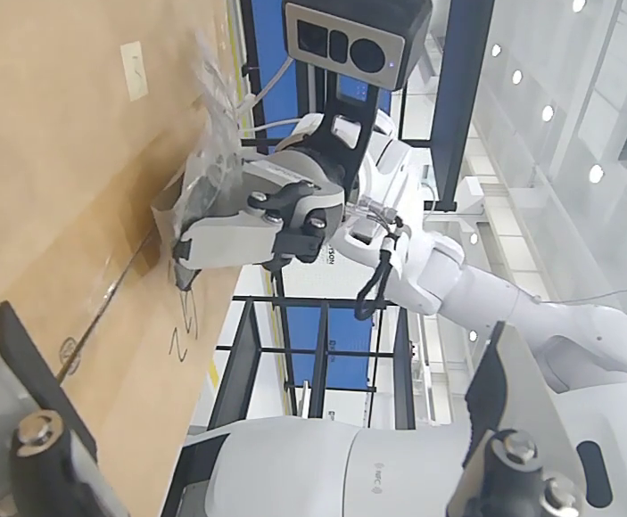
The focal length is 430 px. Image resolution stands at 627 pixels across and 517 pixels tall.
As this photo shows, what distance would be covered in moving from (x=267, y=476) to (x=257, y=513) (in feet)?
0.155

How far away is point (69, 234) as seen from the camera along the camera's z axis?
137 millimetres

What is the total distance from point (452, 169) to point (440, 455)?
72.0cm

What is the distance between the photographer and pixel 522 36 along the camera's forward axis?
586.2 centimetres

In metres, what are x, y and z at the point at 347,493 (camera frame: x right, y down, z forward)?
(0.042, 0.285, 0.492)

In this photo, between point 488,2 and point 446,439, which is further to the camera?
point 488,2

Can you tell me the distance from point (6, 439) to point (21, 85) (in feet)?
0.313

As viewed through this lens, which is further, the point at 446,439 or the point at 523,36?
the point at 523,36

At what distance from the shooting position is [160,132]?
208 mm

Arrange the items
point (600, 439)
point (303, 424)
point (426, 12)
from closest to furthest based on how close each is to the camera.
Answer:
1. point (426, 12)
2. point (600, 439)
3. point (303, 424)

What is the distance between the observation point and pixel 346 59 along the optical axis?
21.9 cm

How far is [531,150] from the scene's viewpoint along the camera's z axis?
5866 millimetres

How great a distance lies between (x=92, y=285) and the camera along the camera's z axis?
0.148 metres

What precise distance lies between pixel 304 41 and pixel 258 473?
0.510 meters

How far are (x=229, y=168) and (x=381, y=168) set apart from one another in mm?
143

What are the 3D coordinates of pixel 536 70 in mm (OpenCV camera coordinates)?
(2803, -2354, 5727)

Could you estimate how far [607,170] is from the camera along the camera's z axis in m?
5.060

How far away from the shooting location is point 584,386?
0.552 m

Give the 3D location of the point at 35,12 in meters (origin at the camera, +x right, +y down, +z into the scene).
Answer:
(-0.079, -0.071, 0.121)

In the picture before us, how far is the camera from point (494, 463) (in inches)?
2.92

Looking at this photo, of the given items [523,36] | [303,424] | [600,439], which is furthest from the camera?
[523,36]

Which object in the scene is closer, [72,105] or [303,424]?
[72,105]

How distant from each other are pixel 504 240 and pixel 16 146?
5.965m
